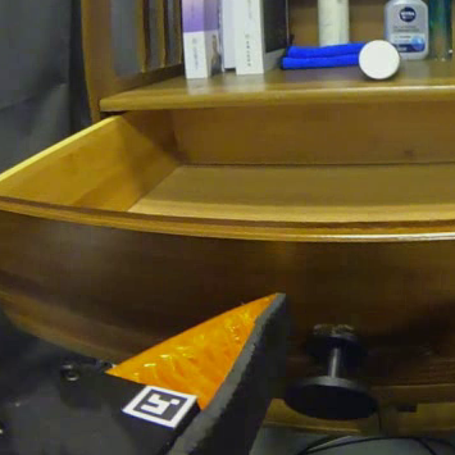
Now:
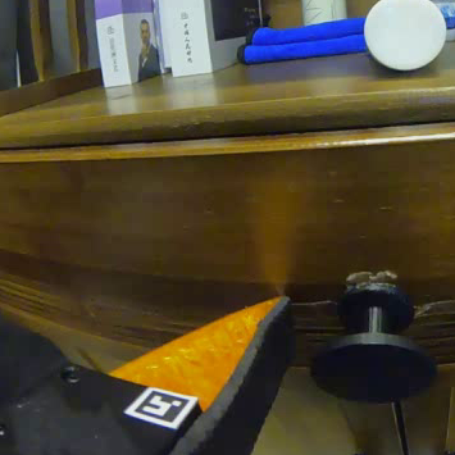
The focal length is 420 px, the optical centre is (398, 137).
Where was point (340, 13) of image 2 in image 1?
[344, 38]
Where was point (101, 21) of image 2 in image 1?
[188, 34]
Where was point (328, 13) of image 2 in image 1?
[337, 38]
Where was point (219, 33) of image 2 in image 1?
[267, 48]
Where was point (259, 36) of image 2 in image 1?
[292, 51]
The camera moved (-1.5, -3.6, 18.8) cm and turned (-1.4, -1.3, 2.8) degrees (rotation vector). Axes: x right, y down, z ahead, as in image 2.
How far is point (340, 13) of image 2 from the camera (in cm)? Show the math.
In image 1: (344, 38)
Lens distortion: too large to triangulate
Depth ~ 38.0 cm
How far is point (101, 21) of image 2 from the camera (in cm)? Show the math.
In image 1: (188, 34)
Lens distortion: too large to triangulate
Depth ~ 25.9 cm
